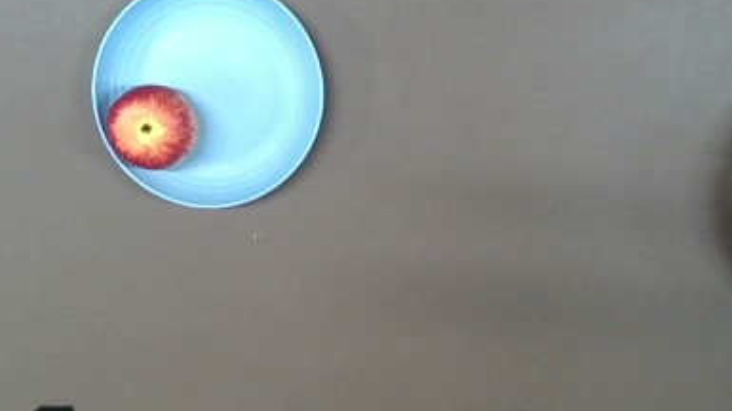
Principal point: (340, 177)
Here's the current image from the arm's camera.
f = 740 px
Report x, y, z in centimetres for the apple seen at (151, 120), relative to the camera, with axes x right, y down, z forward. [-15.3, -4.6, 59.4]
